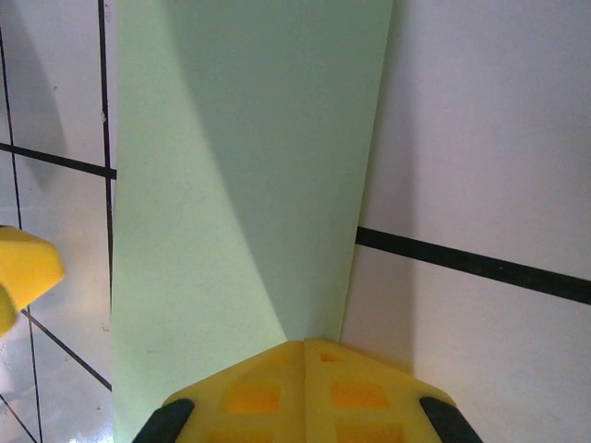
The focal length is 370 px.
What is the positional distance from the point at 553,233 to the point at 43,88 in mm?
197

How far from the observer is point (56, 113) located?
0.159 meters

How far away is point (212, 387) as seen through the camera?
0.223 ft

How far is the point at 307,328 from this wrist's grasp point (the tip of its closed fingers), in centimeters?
0.8

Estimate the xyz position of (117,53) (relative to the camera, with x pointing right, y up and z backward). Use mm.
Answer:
(-62, 60, -125)

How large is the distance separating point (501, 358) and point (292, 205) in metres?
0.055

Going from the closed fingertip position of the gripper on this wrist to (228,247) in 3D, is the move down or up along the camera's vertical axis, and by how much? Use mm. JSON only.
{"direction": "up", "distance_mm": 28}

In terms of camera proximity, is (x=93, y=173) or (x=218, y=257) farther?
(x=93, y=173)

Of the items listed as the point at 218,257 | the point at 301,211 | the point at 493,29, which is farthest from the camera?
the point at 218,257

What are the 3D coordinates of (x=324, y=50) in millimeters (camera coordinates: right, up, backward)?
(6, 38, -79)

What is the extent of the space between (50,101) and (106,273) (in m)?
0.081

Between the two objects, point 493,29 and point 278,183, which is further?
point 278,183

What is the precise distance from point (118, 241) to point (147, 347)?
0.142 feet

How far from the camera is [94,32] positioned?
5.19 inches

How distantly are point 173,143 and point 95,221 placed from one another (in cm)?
6.4

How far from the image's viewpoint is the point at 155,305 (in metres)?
0.135

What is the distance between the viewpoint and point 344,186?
0.082m

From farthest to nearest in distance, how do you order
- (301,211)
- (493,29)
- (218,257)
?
(218,257) > (301,211) > (493,29)

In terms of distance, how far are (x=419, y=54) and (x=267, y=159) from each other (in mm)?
42

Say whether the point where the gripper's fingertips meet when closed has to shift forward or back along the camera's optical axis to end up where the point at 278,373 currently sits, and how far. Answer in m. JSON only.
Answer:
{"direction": "back", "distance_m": 0.020}

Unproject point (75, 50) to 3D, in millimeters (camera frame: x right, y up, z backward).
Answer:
(-86, 69, -142)

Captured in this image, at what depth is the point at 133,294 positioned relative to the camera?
0.143 m

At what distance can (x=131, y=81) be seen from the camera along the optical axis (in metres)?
0.123

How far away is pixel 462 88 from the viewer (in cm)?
6.5

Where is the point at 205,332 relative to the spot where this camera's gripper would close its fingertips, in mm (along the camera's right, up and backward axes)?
(-31, -1, -26)

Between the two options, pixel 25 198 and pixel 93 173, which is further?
pixel 25 198

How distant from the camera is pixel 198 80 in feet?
0.341
